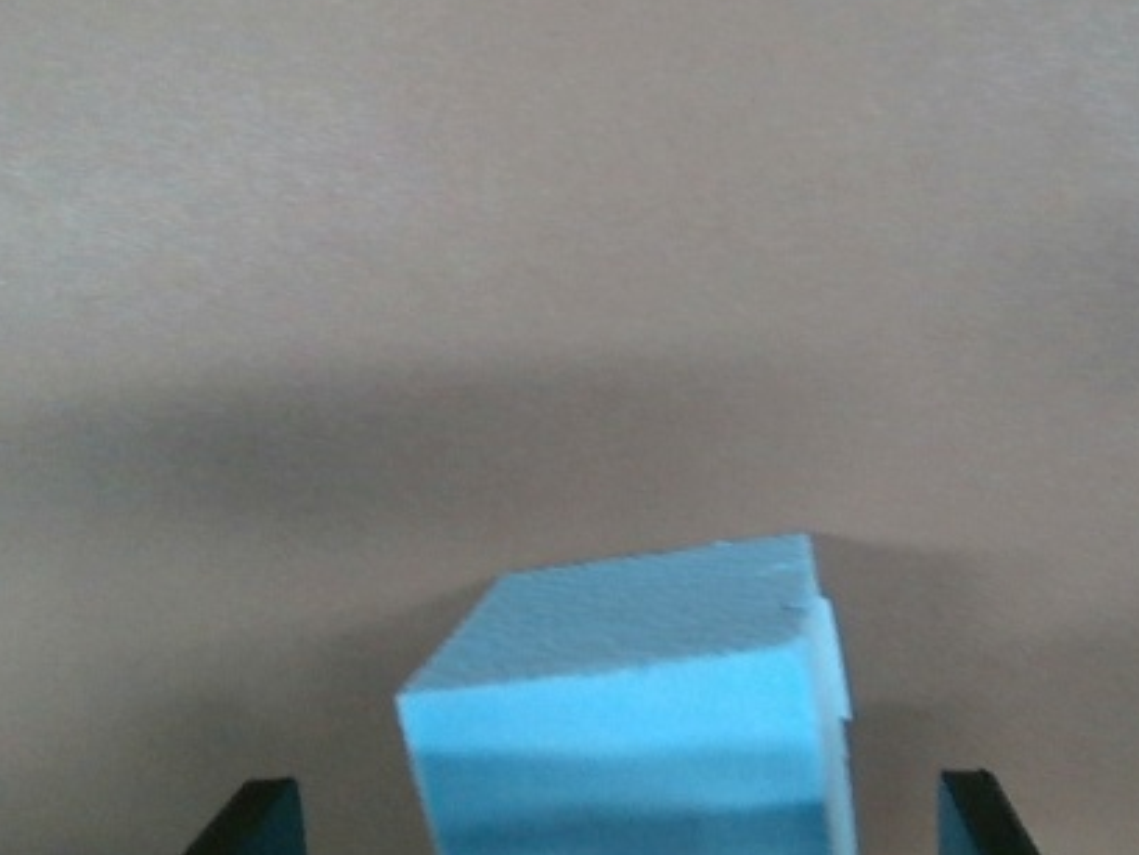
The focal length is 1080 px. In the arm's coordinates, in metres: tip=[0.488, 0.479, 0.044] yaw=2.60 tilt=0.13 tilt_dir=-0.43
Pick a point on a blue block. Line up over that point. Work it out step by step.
Blue block: at (622, 736)
Going straight down, the gripper lands at: (623, 797)
Gap right in the image ≈ 0.005 m
Gap up in the image ≈ 0.021 m
Image right, in the arm's axes = (cos(yaw), sin(yaw)) = (cos(2.60), sin(2.60)) = (-0.857, 0.516)
Image up, in the arm's axes = (-sin(yaw), cos(yaw)) = (-0.516, -0.857)
Move = gap right × image right + gap up × image up = 0.005 × (-0.857, 0.516) + 0.021 × (-0.516, -0.857) = (-0.015, -0.015) m
Goal = tip + move = (0.488, 0.479) + (-0.015, -0.015) = (0.473, 0.464) m
Length of the move = √((-0.015)² + (-0.015)²) = 0.021 m
Lined up before moving (within 0.02 m)? 0.021 ≥ 0.02, so no
